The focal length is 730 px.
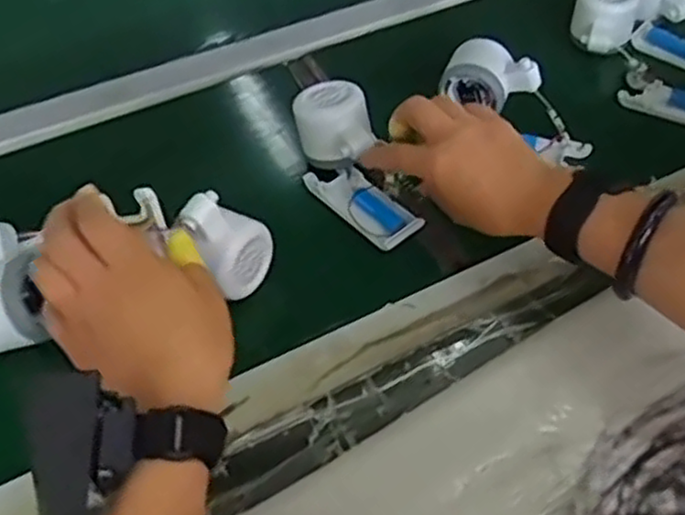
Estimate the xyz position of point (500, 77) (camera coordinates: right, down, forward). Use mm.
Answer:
(136, -153, 609)

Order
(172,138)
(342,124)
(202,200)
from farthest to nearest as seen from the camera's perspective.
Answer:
(172,138) → (342,124) → (202,200)

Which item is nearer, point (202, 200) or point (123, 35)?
point (202, 200)

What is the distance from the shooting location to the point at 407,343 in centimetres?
49.9

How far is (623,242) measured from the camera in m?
0.413

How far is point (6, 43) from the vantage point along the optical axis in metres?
0.793

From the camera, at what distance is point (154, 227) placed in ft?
1.594

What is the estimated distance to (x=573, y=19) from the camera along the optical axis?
2.228 feet

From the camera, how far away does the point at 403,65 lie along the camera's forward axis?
710 millimetres

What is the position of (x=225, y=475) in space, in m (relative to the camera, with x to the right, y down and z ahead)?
(-0.069, 0.133, 0.456)

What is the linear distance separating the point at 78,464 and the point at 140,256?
11.8 centimetres

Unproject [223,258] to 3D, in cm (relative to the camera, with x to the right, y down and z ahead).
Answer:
(-7.7, 0.1, 49.8)

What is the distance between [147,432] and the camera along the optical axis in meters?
0.348

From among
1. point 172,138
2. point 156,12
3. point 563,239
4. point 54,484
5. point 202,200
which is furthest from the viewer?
point 156,12

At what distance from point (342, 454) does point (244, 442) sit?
63 mm

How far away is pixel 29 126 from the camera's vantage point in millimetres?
676

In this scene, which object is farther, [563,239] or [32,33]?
[32,33]

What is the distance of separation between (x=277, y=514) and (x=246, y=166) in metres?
0.394

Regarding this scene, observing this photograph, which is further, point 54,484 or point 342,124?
point 342,124

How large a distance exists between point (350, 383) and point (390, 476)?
2.71 inches

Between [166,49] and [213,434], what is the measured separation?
1.820 feet

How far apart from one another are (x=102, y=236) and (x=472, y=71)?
1.104 ft

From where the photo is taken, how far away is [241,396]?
1.596 ft
